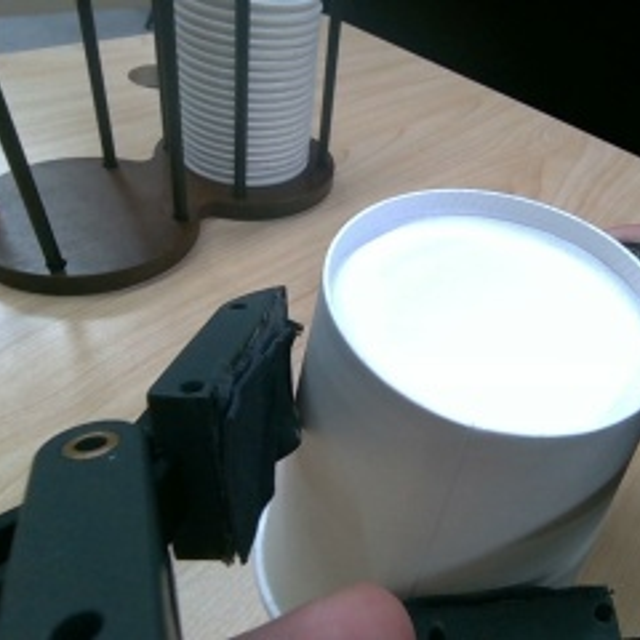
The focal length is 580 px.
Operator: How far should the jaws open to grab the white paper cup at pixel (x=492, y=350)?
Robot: It measures about 5.1 centimeters.
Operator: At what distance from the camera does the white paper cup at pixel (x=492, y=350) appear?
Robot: About 8.7 centimeters.
